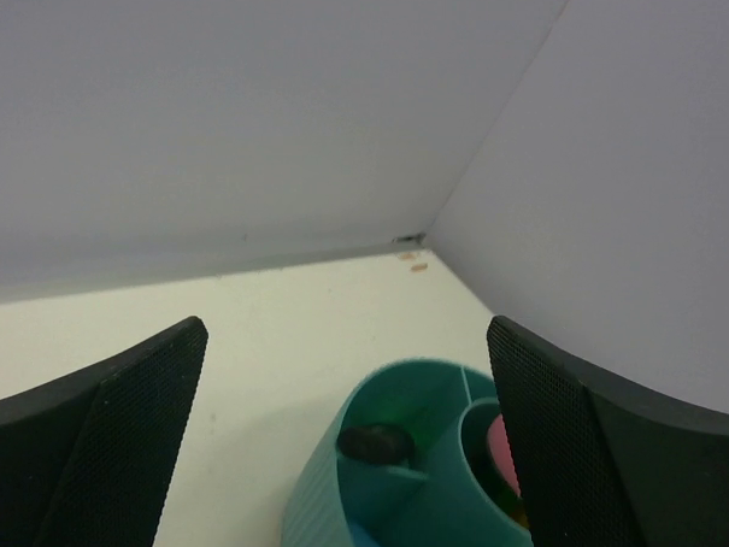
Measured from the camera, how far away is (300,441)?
0.290 metres

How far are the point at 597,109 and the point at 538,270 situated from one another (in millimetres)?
172

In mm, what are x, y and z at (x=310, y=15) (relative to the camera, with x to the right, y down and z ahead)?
(-36, -172, 310)

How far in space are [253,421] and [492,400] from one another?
0.155 metres

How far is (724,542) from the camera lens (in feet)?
0.189

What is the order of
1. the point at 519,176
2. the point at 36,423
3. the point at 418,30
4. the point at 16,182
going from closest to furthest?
1. the point at 36,423
2. the point at 16,182
3. the point at 418,30
4. the point at 519,176

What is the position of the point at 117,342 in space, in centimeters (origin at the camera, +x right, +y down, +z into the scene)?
(-15.3, 4.3, 28.9)

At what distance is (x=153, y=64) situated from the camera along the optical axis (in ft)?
0.893

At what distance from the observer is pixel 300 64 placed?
332mm

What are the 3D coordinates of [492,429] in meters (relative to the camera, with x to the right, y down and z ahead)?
(0.051, 0.062, 0.186)

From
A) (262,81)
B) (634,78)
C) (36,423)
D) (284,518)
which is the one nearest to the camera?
(36,423)

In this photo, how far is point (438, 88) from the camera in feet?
1.434

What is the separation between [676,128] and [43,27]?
0.471m

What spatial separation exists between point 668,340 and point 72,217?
0.499 meters

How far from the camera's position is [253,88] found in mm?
323

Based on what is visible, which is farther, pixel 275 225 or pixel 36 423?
pixel 275 225

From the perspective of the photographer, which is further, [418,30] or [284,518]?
[418,30]

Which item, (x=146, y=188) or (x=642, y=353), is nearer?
(x=146, y=188)

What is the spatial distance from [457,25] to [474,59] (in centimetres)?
5.0

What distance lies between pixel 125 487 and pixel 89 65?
0.240m

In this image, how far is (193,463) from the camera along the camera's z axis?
0.252 metres

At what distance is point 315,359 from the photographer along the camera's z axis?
0.348 meters

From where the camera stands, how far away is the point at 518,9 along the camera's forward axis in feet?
1.409
